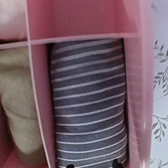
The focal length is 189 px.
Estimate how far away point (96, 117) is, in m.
0.121
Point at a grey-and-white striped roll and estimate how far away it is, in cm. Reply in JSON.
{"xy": [90, 103], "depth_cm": 12.0}
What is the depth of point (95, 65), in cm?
12.0
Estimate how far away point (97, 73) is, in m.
0.120
